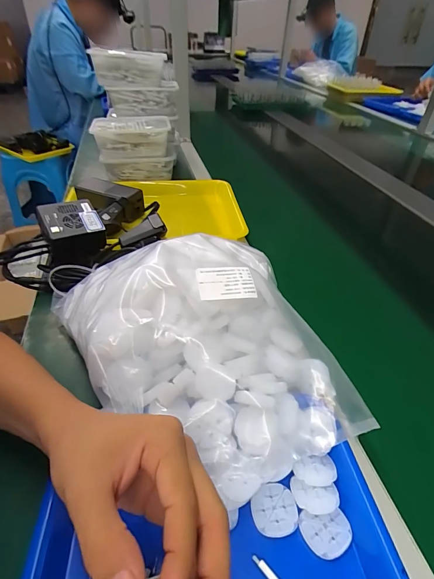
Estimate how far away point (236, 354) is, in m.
0.29
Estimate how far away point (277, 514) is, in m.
0.26
